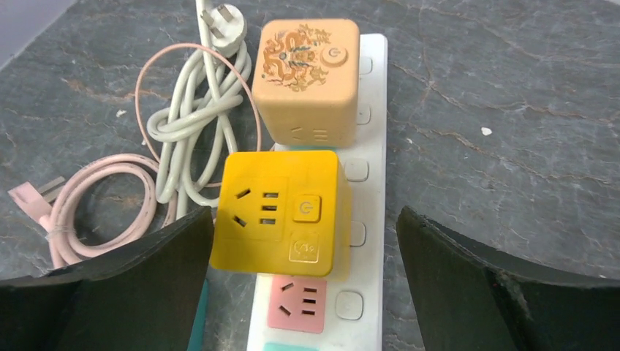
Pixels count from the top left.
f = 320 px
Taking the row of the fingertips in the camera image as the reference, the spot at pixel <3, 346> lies below it.
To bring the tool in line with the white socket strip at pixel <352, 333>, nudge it right.
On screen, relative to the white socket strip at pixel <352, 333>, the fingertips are higher.
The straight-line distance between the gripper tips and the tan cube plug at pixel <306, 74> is 7.2 centimetres.
